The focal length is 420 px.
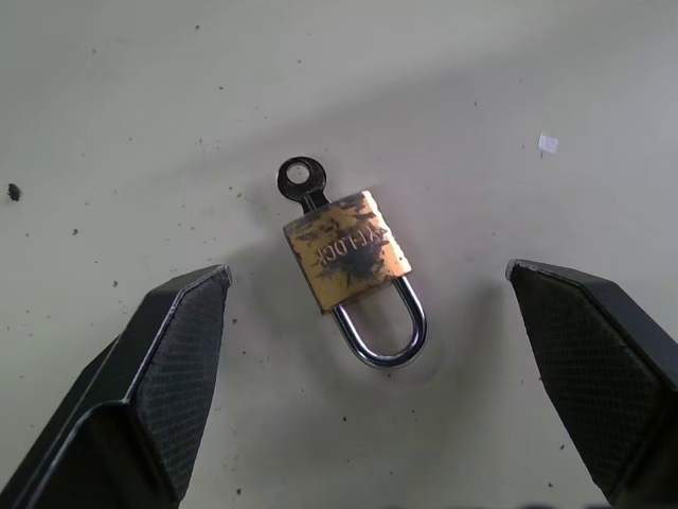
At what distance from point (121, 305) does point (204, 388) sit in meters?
0.044

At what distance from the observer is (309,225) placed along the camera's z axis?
10.2 cm

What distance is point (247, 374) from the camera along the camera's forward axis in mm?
104

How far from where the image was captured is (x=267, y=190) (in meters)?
0.116

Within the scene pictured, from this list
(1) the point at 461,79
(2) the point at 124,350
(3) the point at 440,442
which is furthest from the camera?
(1) the point at 461,79

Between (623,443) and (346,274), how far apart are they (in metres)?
0.059

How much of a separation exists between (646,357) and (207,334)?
0.075 m

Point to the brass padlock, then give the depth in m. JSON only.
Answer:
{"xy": [349, 264], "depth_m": 0.099}

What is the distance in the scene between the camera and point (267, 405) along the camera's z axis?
0.102 metres

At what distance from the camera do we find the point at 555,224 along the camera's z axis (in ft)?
0.370

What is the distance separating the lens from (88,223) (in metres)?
0.117

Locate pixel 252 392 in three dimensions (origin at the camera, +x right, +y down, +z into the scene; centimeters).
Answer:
(-2.0, 3.4, 10.2)

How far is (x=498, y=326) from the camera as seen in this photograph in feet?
0.341

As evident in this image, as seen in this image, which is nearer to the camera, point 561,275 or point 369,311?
point 561,275

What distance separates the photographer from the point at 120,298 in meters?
0.111

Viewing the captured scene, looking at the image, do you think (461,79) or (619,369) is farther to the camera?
(461,79)

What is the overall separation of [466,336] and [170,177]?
9.1 cm

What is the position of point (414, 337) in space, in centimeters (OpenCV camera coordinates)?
(2.0, 2.0, 10.2)
